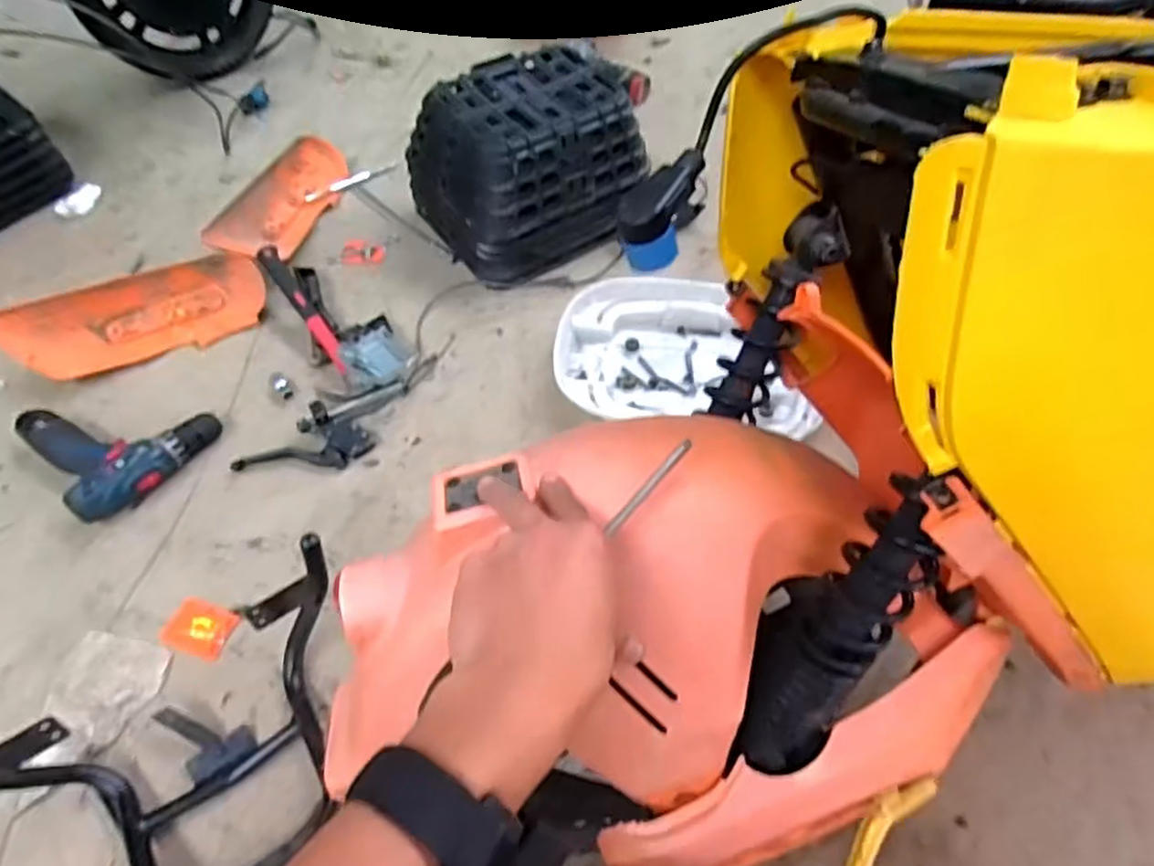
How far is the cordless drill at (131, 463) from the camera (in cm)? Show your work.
Opposite edges: (14, 427), (222, 432)
Actual size across the view: about 25.8 cm
Size in pixels = sqrt((222 - 14)^2 + (432 - 427)^2) = 208 px
Focal length: about 720 px
Depth = focal length * actual size / size in pixels = 720 * 25.8 / 208 = 89.3 cm
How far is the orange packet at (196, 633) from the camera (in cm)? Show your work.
Opposite edges: (169, 617), (229, 639)
Actual size across the view: about 6.8 cm
Size in pixels = sqrt((229 - 169)^2 + (639 - 617)^2) = 64 px
Depth = focal length * actual size / size in pixels = 720 * 6.8 / 64 = 76.5 cm
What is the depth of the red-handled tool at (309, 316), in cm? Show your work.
Opposite edges: (262, 248), (346, 370)
Actual size across the view: about 20.6 cm
Size in pixels = sqrt((346 - 262)^2 + (370 - 248)^2) = 148 px
Depth = focal length * actual size / size in pixels = 720 * 20.6 / 148 = 100.2 cm
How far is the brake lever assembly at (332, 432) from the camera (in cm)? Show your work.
Opposite edges: (230, 468), (409, 386)
Actual size across the view: about 24.7 cm
Size in pixels = sqrt((409 - 230)^2 + (468 - 386)^2) = 197 px
Depth = focal length * actual size / size in pixels = 720 * 24.7 / 197 = 90.3 cm
